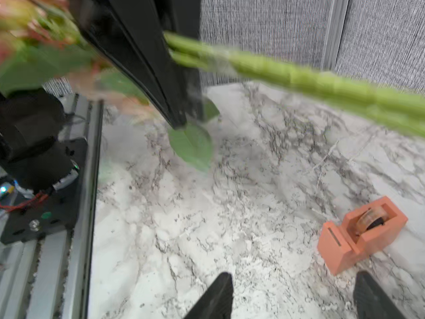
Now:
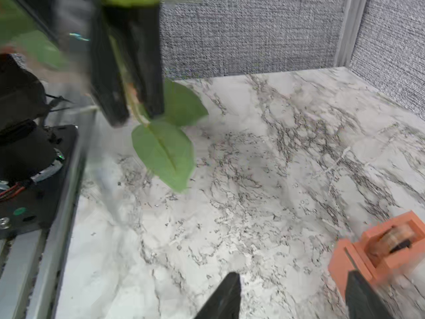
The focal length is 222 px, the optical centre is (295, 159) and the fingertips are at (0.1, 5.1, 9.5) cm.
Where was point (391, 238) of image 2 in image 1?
[367, 218]
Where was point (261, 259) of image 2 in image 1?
[260, 244]
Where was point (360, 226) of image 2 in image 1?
[344, 212]
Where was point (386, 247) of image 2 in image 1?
[363, 226]
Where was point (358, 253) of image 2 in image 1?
[341, 233]
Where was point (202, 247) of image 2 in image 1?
[208, 237]
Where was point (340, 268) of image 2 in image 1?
[327, 247]
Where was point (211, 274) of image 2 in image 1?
[218, 258]
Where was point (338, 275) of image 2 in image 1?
[326, 253]
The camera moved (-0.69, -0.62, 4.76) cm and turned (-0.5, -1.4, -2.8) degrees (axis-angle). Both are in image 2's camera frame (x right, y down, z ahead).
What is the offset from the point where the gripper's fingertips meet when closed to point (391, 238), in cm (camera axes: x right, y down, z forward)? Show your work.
Match in image 1: (367, 218)
Lens distortion: small
Corrected for the turn = (367, 218) rotated by (0.5, 1.4, 2.8) degrees = (370, 220)
Disparity in x = 370 - 391 = -21 px
Pixels from centre = 370 - 295 = 75 px
Depth = (focal length * move right - pixels from centre * move ahead) / disparity = (222 * (-0.69) - 75 * 4.76) / (-21) = (-153.18 - 357) / (-21) = -510.18 / (-21) = 24.3 cm
Right of the camera: about 10.5 cm
Down from the camera: about 8.0 cm
Offset = (right, down, depth) - fingertips = (10.5, 8.0, 24.3) - (0.1, 5.1, 9.5) = (10.4, 2.9, 14.8) cm
If I closed now, would that point be between the fingertips? no
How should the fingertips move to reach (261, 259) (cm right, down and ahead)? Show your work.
Match in image 1: (260, 244)
Lens distortion: small
Corrected for the turn = (260, 244) rotated by (0.5, 1.4, 2.8) degrees = (262, 240)
Disparity in y = 240 - 259 = -19 px
Pixels from centre = 240 - 159 = 81 px
Depth = (focal length * move down - pixels from centre * move ahead) / disparity = (222 * (-0.62) - 81 * 4.76) / (-19) = (-137.64 - 385.56) / (-19) = -523.2 / (-19) = 27.5 cm
Right of the camera: about -4.2 cm
Down from the camera: about 11.5 cm
Offset = (right, down, depth) - fingertips = (-4.2, 11.5, 27.5) - (0.1, 5.1, 9.5) = (-4.3, 6.4, 18.0) cm
If I closed now, would that point be between the fingertips? no
